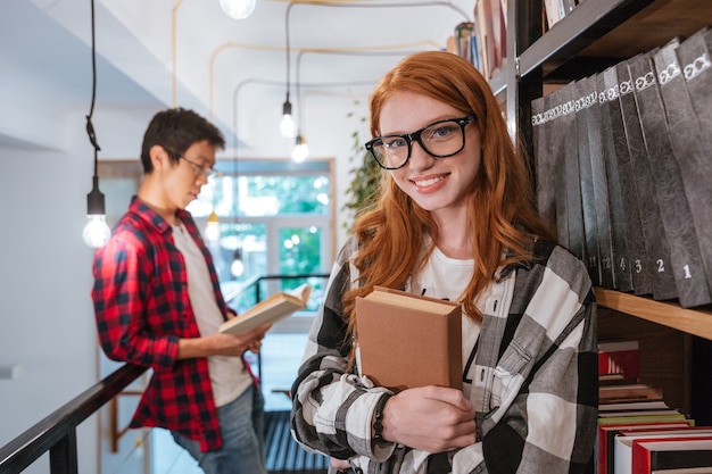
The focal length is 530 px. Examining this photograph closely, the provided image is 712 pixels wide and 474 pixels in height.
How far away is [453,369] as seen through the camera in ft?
2.45

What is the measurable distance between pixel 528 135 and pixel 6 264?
402 cm

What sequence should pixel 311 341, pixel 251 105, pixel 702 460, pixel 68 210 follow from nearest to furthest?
pixel 702 460, pixel 311 341, pixel 68 210, pixel 251 105

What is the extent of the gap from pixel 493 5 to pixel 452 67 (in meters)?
0.52

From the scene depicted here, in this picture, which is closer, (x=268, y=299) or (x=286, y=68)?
(x=268, y=299)

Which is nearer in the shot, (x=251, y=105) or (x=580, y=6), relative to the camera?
(x=580, y=6)

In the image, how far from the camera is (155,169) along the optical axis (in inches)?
69.6

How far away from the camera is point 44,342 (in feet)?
12.8

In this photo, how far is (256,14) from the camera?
2.91 meters

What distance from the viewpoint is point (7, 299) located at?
12.6 feet

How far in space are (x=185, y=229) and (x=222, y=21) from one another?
166cm

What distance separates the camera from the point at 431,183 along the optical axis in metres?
0.89

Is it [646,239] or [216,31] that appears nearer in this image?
[646,239]

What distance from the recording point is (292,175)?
20.3 feet

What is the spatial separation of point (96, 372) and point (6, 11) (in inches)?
117

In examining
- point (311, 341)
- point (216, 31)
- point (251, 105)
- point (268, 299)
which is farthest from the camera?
point (251, 105)

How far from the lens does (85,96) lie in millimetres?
3381

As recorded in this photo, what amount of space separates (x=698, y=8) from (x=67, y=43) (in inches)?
93.7

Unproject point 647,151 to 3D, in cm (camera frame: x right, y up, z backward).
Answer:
(34, 10, -63)

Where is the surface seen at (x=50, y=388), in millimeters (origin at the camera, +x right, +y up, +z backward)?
(-2225, -1102, -3875)

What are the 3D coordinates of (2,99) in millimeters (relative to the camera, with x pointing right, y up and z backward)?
(-1999, 779, -3010)

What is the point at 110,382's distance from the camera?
4.13 feet

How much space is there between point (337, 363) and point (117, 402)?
402 centimetres
